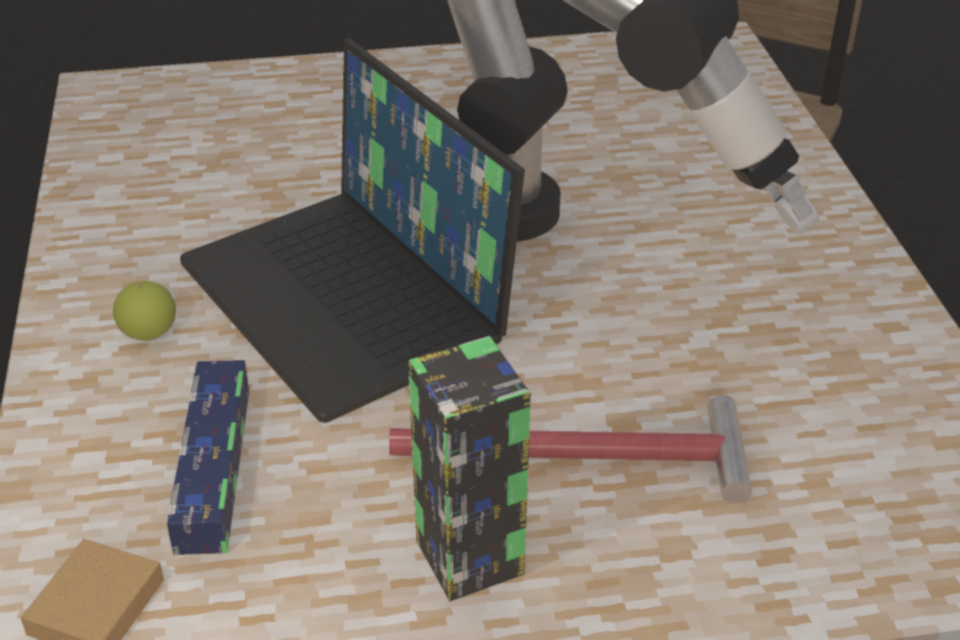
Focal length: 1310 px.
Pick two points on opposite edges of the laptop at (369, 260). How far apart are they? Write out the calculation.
Actual span ≈ 30.0 cm
Opposite edges: (280, 377), (470, 128)
Apparent span = √((470 − 280)² + (377 − 128)²) = 313 px
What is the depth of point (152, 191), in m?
1.514
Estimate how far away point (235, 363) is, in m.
1.221
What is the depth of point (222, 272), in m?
1.375
